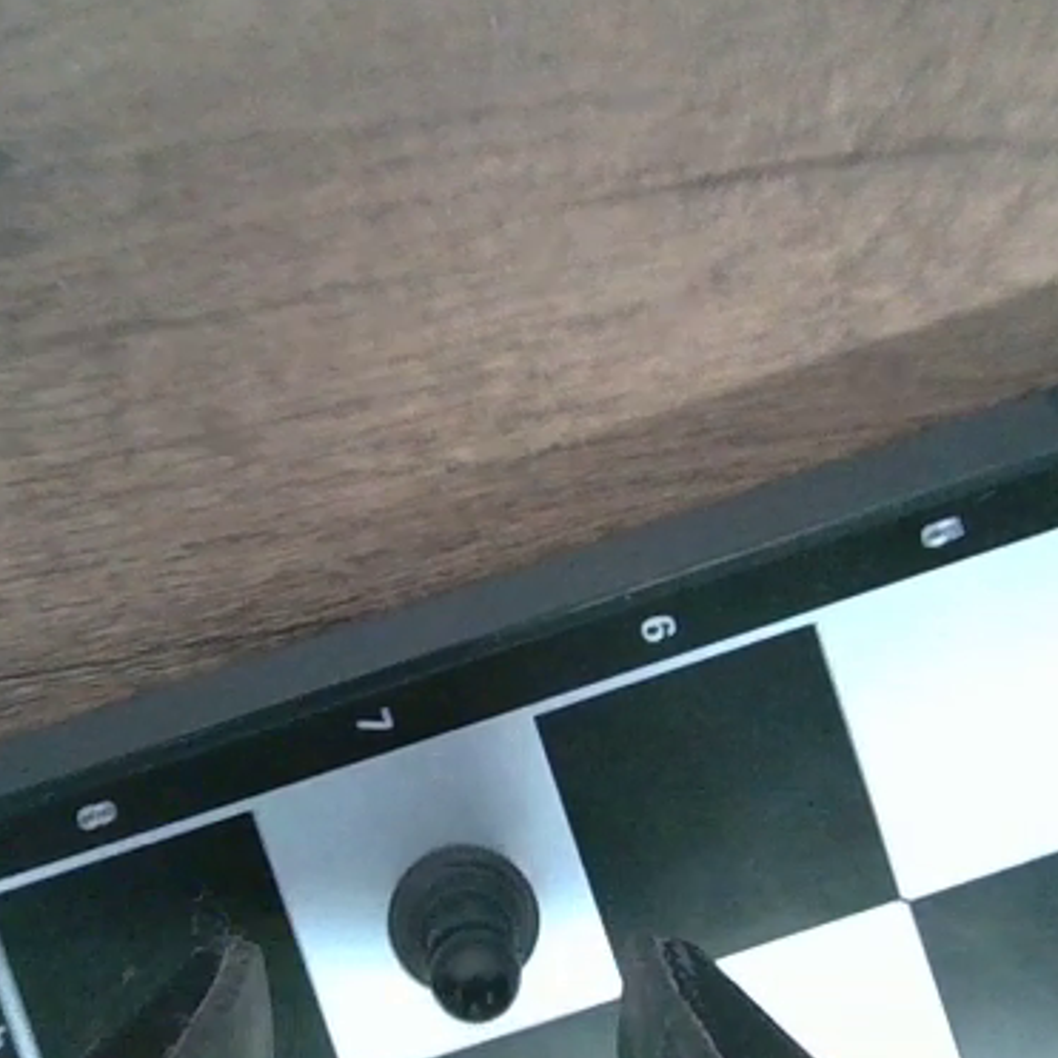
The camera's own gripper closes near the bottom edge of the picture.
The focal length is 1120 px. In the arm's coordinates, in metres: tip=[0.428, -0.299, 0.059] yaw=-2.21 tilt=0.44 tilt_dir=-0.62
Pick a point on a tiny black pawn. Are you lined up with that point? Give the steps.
Tiny black pawn: at (463, 931)
Going straight down, the gripper lands at: (449, 999)
Gap right in the picture ≈ 0.001 m
Gap up in the picture ≈ 0.004 m
Picture right, in the arm's axes = (cos(yaw), sin(yaw)) = (cos(-2.21), sin(-2.21)) = (-0.597, -0.803)
Picture up, in the arm's axes = (-sin(yaw), cos(yaw)) = (0.803, -0.597)
Move = gap right * picture right + gap up * picture up = 0.001 * (-0.597, -0.803) + 0.004 * (0.803, -0.597) = (0.003, -0.003) m
Target = tip + move = (0.428, -0.299) + (0.003, -0.003) = (0.431, -0.302) m
Length of the move = sqrt(0.003^2 + (-0.003)^2) = 0.004 m
Lined up (within 0.02 m)? 0.004 < 0.02, so yes
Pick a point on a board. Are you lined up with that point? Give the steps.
Board: at (748, 551)
Going straight down, the gripper lands at: (449, 999)
Gap right in the picture ≈ 0.032 m
Gap up in the picture ≈ 0.040 m
Picture right, in the arm's axes = (cos(yaw), sin(yaw)) = (cos(-2.21), sin(-2.21)) = (-0.597, -0.803)
Picture up, in the arm's axes = (-sin(yaw), cos(yaw)) = (0.803, -0.597)
Move = gap right * picture right + gap up * picture up = 0.032 * (-0.597, -0.803) + 0.040 * (0.803, -0.597) = (0.013, -0.050) m
Target = tip + move = (0.428, -0.299) + (0.013, -0.050) = (0.441, -0.349) m
Length of the move = sqrt(0.013^2 + (-0.050)^2) = 0.052 m
Lined up (within 0.02 m)? 0.052 >= 0.02, so no
